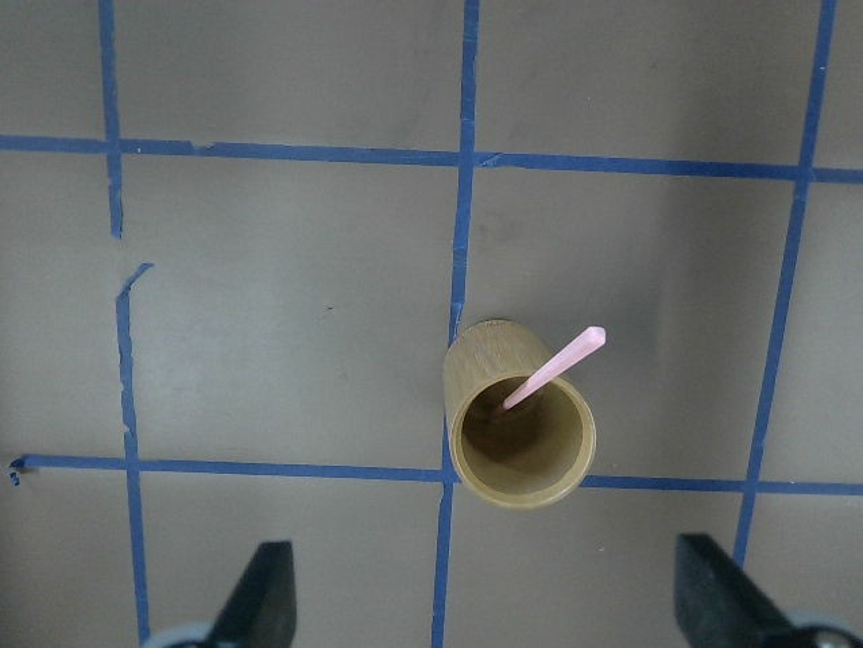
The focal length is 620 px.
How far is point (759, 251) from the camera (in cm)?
44.5
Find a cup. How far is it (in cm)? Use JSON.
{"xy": [522, 455], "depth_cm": 40.0}
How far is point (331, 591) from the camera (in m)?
0.506
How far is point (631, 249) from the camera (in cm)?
44.5
